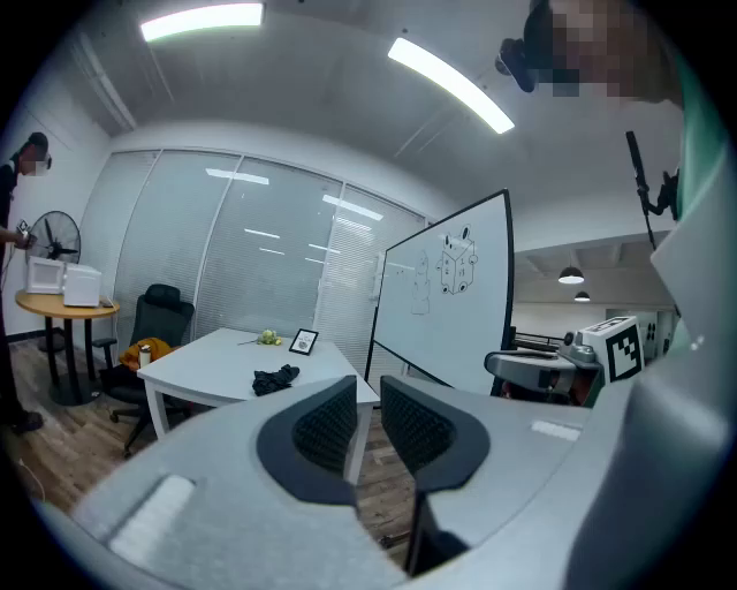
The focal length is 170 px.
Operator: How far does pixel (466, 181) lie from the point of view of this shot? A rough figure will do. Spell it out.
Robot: Two hundred thirteen centimetres.
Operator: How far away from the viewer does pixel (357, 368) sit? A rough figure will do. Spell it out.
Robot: One hundred seventy-three centimetres.
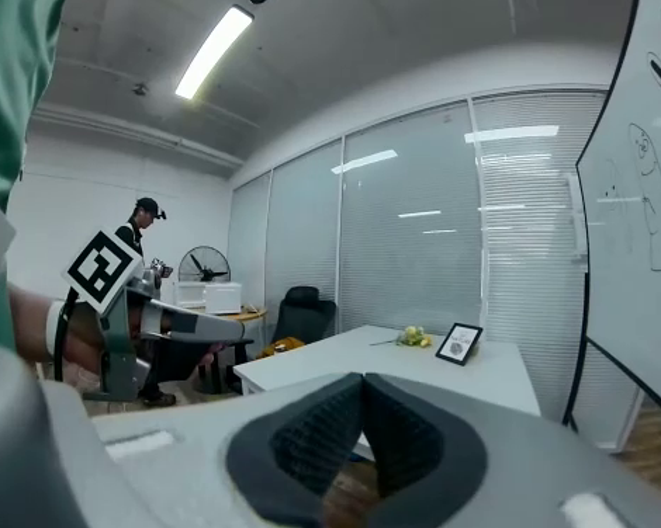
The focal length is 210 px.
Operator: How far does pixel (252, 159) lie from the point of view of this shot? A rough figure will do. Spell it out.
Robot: Two hundred ninety-two centimetres.
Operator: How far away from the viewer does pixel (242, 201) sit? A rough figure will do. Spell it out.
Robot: Two hundred ninety-nine centimetres.
